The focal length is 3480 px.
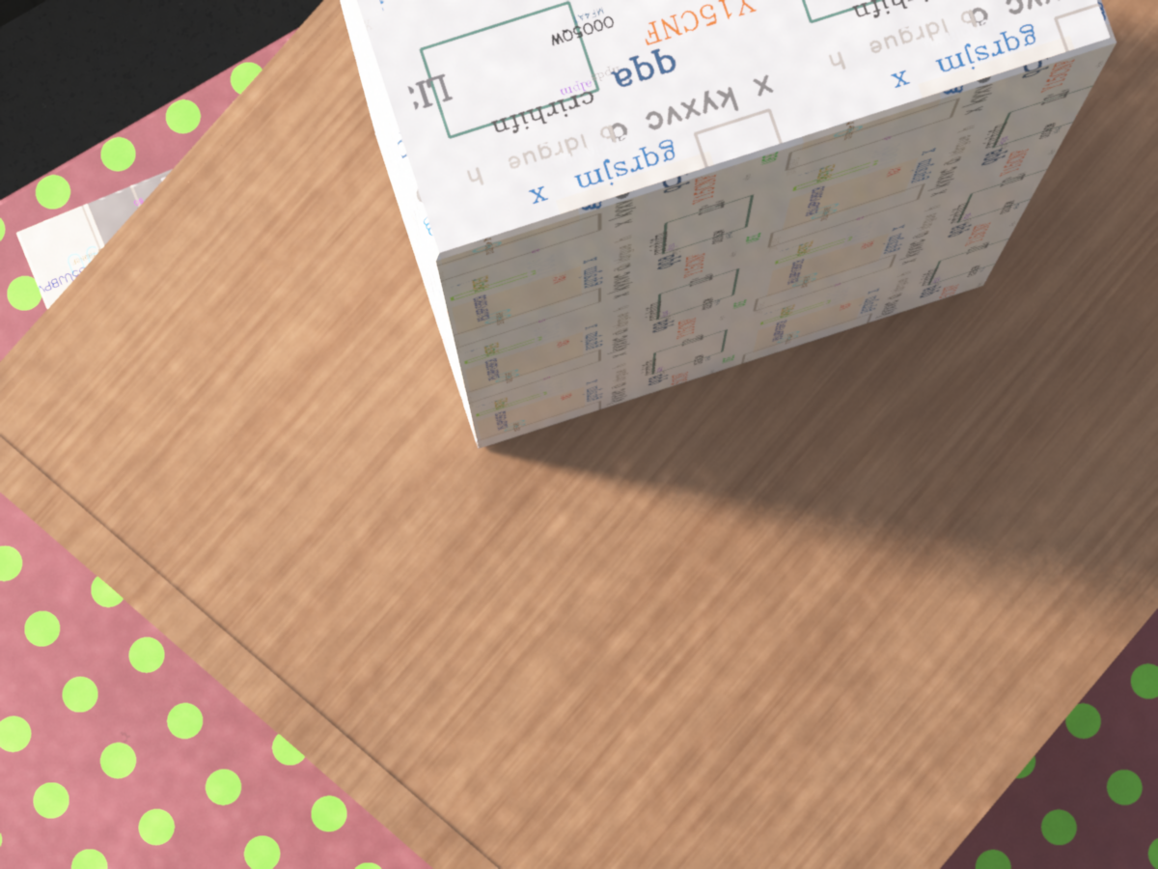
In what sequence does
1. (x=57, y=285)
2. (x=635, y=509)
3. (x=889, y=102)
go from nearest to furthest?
(x=889, y=102) < (x=635, y=509) < (x=57, y=285)

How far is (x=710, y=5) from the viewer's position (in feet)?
1.588

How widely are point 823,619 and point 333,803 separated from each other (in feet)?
1.754

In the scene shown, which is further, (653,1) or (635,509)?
(635,509)

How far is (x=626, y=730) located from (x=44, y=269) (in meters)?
0.560

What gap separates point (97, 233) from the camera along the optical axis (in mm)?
1159

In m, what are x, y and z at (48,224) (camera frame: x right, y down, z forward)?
(-0.177, -0.070, 1.159)

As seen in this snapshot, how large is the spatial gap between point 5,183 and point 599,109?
156.2cm

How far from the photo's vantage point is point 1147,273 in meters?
0.653

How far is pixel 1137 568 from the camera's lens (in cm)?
64.5

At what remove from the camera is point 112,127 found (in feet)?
6.591

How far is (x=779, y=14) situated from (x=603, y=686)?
0.628ft

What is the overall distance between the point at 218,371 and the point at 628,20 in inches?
7.45

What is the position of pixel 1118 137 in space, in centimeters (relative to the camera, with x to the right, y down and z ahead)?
(10.2, -5.6, 65.8)

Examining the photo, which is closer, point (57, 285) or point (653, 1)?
point (653, 1)

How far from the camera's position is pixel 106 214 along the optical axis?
45.66 inches

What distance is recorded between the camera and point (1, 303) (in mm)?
1182

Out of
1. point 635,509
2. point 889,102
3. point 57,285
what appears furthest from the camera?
point 57,285

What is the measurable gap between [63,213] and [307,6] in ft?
2.876

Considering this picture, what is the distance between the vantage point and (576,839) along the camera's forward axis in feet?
2.092

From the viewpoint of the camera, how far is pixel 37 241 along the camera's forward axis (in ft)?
3.801

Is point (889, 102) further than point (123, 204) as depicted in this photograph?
No

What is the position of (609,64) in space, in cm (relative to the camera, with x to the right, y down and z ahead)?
(0.4, -5.1, 48.3)
